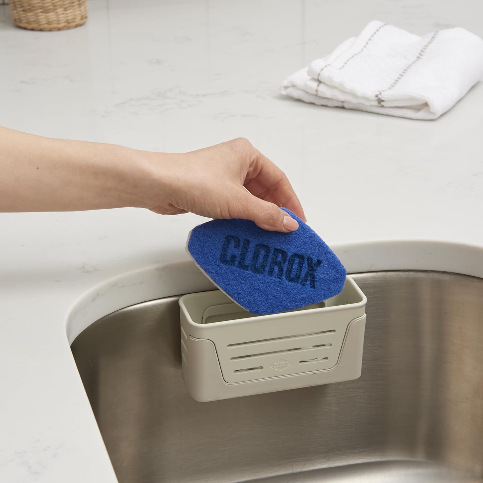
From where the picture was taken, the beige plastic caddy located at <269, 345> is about 693mm away.
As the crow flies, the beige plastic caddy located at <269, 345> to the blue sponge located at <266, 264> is 61mm.
